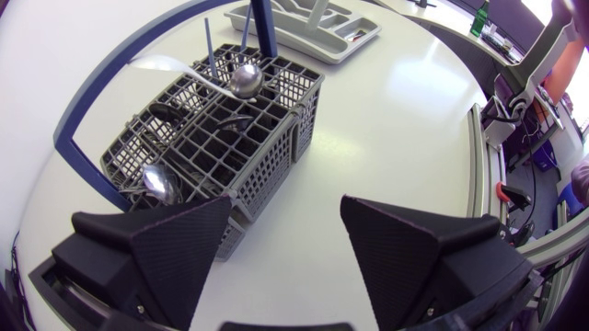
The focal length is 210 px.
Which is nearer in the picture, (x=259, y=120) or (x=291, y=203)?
(x=259, y=120)

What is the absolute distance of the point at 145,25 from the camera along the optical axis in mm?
92

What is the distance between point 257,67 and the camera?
0.154 m

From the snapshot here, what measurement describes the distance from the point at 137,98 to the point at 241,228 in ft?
1.260

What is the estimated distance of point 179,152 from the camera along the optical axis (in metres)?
0.158

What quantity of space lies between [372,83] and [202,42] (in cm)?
44.2

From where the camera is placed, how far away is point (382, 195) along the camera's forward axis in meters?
0.259

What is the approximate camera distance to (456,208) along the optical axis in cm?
23.9

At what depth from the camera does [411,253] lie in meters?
0.049

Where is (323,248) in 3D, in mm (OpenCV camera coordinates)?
(45, 117, 226)

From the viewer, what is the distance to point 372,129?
1.044 feet

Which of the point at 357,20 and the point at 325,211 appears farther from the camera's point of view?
the point at 357,20

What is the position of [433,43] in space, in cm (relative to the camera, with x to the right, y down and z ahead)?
(51.1, -37.0, 52.1)

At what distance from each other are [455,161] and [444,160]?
0.028 m

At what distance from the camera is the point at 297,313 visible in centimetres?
18.4

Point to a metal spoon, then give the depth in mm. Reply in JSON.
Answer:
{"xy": [246, 80], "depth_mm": 150}

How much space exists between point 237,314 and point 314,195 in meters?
0.180

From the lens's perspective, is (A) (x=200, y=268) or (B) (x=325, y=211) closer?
(A) (x=200, y=268)
